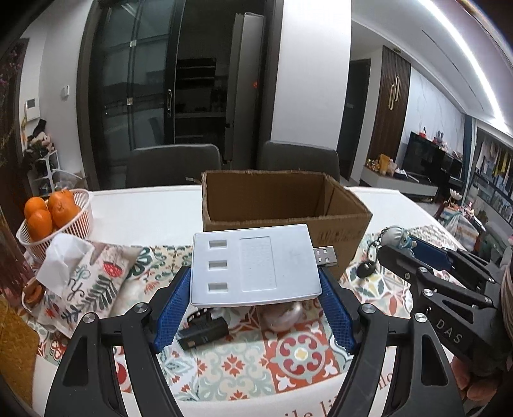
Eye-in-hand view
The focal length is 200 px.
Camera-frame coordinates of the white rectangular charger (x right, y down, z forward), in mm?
(5, 27, 109)

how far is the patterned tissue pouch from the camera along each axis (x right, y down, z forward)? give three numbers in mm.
(-236, 96, 210)

